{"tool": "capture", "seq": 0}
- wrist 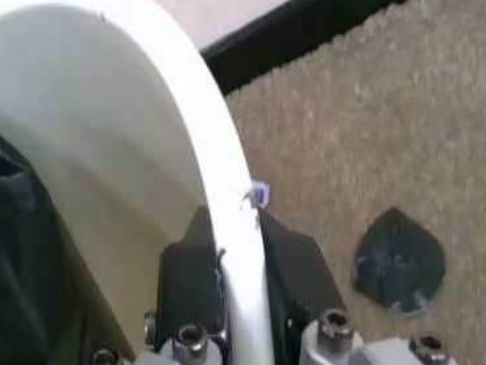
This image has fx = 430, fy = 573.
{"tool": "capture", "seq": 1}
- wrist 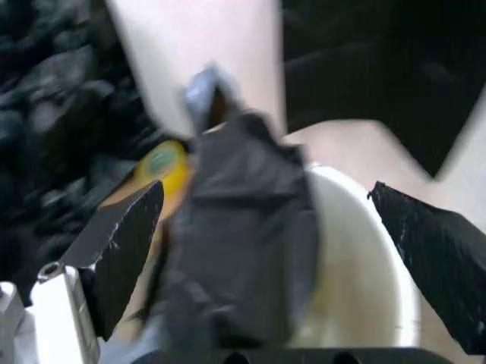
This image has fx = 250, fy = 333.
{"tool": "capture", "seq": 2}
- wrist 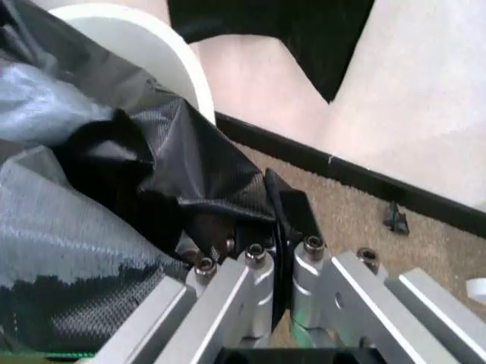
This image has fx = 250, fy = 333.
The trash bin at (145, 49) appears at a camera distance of 22 cm.
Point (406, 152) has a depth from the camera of 41 cm.
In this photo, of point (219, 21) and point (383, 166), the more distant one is point (383, 166).
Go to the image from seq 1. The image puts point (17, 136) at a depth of 56 cm.
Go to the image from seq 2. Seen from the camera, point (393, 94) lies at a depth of 36 cm.
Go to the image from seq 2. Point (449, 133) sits 36 cm from the camera.
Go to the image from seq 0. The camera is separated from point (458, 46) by 39 cm.
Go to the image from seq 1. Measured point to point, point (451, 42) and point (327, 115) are 18 cm apart.
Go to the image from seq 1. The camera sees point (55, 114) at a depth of 56 cm.
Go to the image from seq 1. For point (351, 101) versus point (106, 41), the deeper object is point (106, 41).
